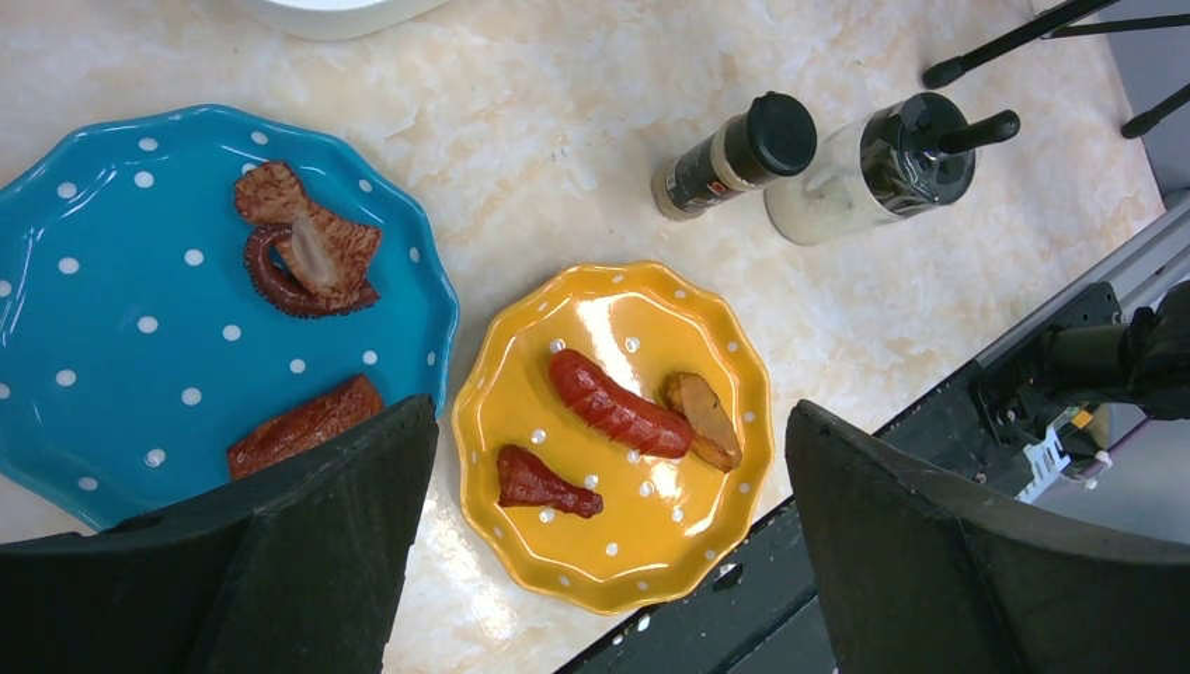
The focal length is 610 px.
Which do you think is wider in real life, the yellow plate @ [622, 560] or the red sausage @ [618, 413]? The yellow plate.
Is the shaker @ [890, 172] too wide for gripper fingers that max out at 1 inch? Yes.
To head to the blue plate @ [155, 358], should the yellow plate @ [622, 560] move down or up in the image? Up.
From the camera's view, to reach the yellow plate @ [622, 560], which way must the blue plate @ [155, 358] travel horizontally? Right.
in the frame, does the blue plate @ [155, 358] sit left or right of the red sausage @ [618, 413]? Left.
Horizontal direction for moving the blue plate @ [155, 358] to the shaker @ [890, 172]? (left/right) Right.
